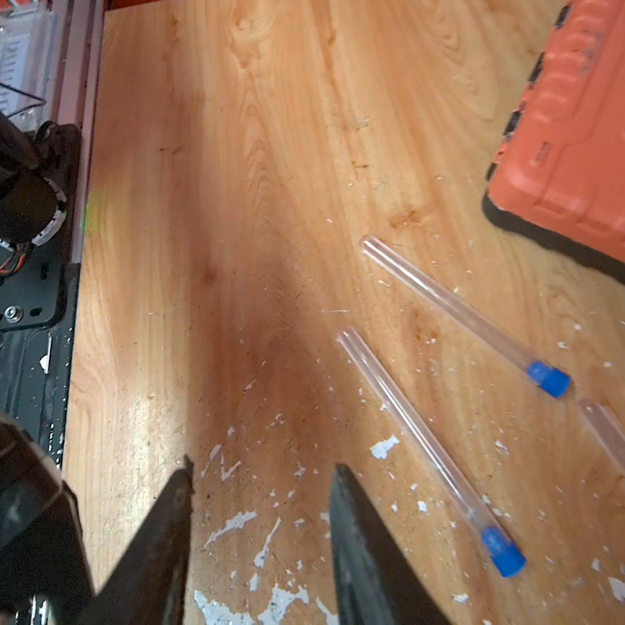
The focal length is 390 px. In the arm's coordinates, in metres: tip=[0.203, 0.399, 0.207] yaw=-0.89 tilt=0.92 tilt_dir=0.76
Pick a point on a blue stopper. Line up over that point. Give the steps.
Blue stopper: pixel (507, 557)
Spot straight below the gripper: (294, 478)
Gap right in the picture ≈ 0.120 m
Gap up in the picture ≈ -0.036 m
Picture right, in the arm's axes = (cos(yaw), sin(yaw)) = (cos(-0.89), sin(-0.89)) = (0.629, -0.777)
Picture up, in the arm's axes = (-sin(yaw), cos(yaw)) = (0.777, 0.629)
Move = gap right × picture right + gap up × picture up = 0.120 × (0.629, -0.777) + (-0.036) × (0.777, 0.629) = (0.048, -0.116) m
Goal = tip + move = (0.203, 0.399) + (0.048, -0.116) = (0.251, 0.283) m
Length of the move = √(0.048² + (-0.116)²) = 0.126 m
Lined up before moving (within 0.02 m)? 0.126 ≥ 0.02, so no
